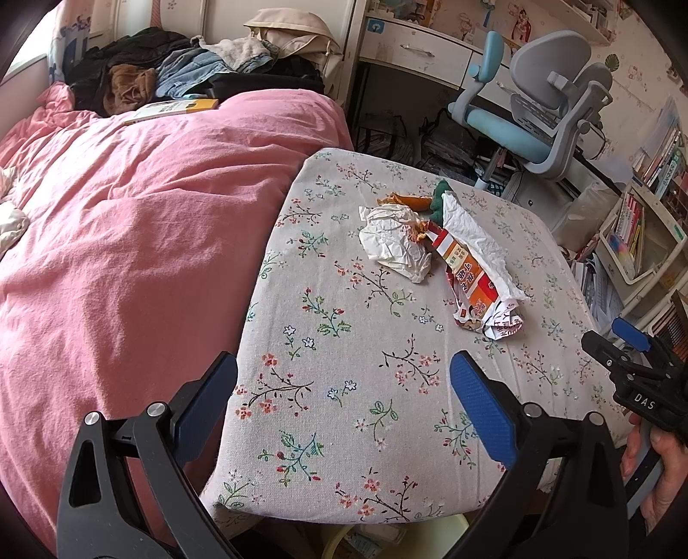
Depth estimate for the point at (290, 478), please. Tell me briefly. About 13.2 centimeters from the camera.
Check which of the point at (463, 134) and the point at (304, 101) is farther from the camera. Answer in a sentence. The point at (463, 134), it's more distant.
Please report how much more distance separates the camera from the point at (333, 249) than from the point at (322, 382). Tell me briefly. Something like 9.0 centimeters.
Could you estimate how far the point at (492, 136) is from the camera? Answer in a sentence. The depth is 59.9 centimeters.
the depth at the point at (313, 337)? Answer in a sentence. It's 20.4 centimeters away.
